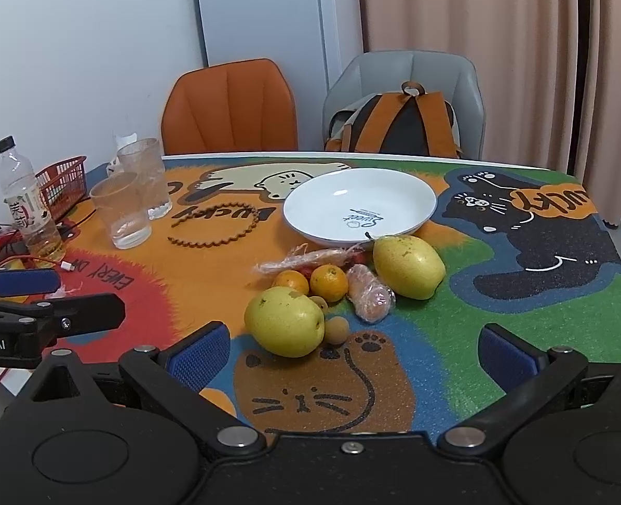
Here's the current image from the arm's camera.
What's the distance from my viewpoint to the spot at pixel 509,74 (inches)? 55.0in
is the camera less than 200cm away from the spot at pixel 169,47 yes
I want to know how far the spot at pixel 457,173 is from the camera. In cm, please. 63.4cm
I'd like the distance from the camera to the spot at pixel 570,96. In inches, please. 51.3in
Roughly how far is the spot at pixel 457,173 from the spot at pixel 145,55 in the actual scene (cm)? 107.3cm
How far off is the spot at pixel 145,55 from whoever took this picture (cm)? 109.4cm
